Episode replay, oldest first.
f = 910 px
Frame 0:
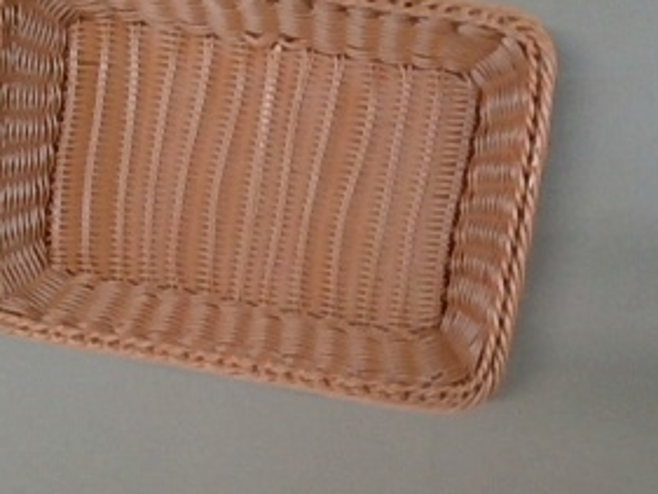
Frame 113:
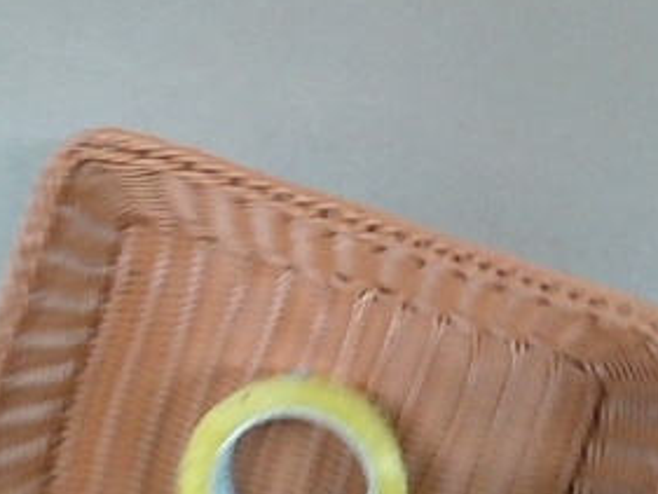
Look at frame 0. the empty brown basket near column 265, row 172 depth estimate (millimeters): 608
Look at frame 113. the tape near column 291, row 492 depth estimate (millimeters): 497
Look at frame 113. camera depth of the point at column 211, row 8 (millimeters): 510
